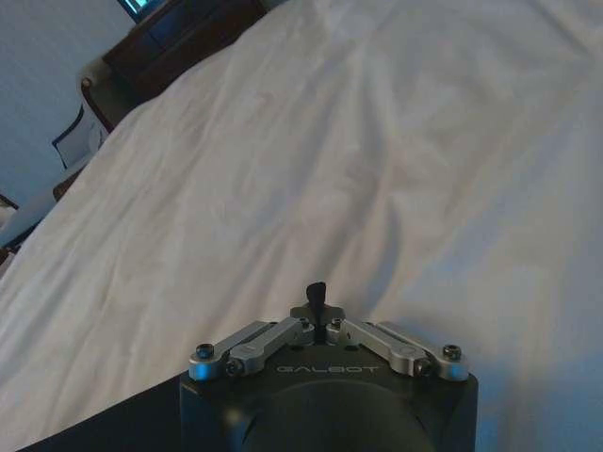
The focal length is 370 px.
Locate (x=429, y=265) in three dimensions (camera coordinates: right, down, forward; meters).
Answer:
(0.083, 0.023, 0.231)

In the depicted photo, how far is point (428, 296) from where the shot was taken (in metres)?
0.218

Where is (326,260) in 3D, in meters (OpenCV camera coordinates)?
(0.023, 0.025, 0.289)

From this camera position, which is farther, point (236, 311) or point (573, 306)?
point (236, 311)

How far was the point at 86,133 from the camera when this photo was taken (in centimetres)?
334.8

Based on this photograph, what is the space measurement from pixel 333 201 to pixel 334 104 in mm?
171

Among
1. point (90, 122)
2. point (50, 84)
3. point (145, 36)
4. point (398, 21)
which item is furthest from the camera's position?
point (50, 84)

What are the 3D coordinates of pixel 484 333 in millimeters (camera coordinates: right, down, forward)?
(95, 53, 186)

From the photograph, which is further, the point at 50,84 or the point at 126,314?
the point at 50,84

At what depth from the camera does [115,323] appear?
384 mm

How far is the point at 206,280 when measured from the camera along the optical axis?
0.351m

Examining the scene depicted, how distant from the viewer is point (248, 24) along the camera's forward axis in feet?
8.410

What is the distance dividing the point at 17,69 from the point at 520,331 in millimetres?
4075

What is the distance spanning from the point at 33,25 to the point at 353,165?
145.43 inches

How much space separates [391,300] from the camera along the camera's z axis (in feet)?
0.762

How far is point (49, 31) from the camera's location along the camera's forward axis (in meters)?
2.945

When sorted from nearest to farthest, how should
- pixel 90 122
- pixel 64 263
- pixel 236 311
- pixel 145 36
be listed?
pixel 236 311
pixel 64 263
pixel 145 36
pixel 90 122

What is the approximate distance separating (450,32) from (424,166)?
21.0cm

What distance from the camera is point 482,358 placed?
0.179 m

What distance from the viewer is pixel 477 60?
34.2cm

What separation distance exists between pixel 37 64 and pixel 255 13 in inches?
78.25

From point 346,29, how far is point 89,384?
0.587 meters
